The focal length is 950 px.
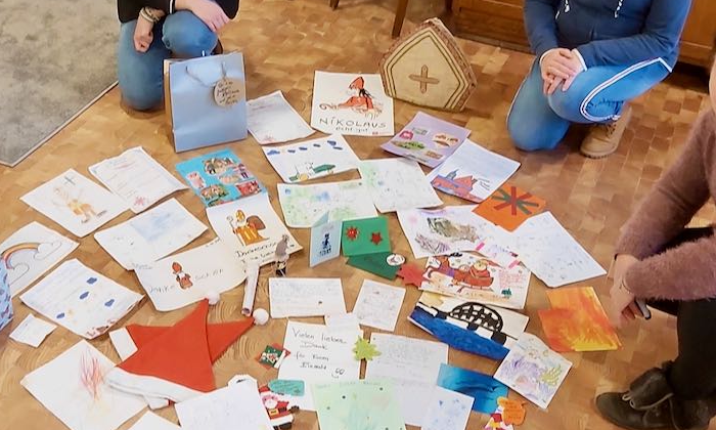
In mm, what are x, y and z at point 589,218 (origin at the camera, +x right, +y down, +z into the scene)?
(680, 8, 2896)

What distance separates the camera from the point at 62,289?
96.7 inches

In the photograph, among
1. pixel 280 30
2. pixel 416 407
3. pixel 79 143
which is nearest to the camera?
pixel 416 407

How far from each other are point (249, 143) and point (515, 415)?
1.26 m

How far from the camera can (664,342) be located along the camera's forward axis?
98.9 inches

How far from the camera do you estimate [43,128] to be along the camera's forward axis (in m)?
3.04

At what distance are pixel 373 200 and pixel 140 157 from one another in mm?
743

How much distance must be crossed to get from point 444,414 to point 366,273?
19.8 inches

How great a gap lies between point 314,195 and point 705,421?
1206 mm

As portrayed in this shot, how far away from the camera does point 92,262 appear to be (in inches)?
100

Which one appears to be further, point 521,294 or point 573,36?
point 573,36

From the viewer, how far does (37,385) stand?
86.6 inches

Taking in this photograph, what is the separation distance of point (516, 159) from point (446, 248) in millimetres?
565

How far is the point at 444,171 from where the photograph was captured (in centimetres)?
301

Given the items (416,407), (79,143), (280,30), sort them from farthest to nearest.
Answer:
(280,30)
(79,143)
(416,407)

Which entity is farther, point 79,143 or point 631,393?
point 79,143

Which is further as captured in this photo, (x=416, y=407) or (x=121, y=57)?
(x=121, y=57)

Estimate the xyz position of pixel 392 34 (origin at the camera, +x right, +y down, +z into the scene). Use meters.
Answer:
(0.13, -0.71, 3.76)

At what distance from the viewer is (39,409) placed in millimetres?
2158

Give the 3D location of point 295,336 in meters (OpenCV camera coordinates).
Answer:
(-0.16, 0.30, 2.39)

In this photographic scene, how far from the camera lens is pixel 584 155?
10.4 feet

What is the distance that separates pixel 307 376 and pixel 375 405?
18 centimetres

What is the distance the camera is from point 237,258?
260cm
